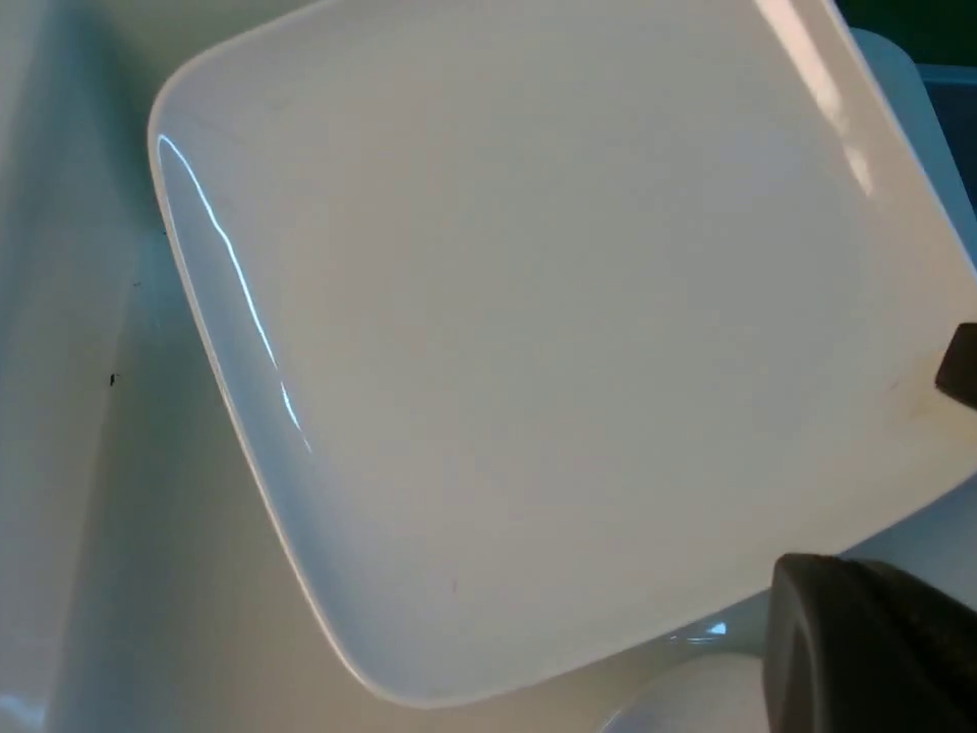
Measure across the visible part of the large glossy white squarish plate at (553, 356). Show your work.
True span ≈ 24.2 cm
Edges: (234, 423), (910, 146)
Span in the image = √((910 - 234)² + (423 - 146)²) = 731 px
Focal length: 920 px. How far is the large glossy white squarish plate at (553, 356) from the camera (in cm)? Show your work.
Depth = focal length · true span / span in the image = 920 · 24.2 / 731 = 30.5 cm
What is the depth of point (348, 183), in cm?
32.2
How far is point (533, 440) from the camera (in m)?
0.305
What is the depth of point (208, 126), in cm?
32.2
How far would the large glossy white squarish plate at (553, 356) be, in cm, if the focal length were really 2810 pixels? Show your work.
Depth = focal length · true span / span in the image = 2810 · 24.2 / 731 = 93.0 cm
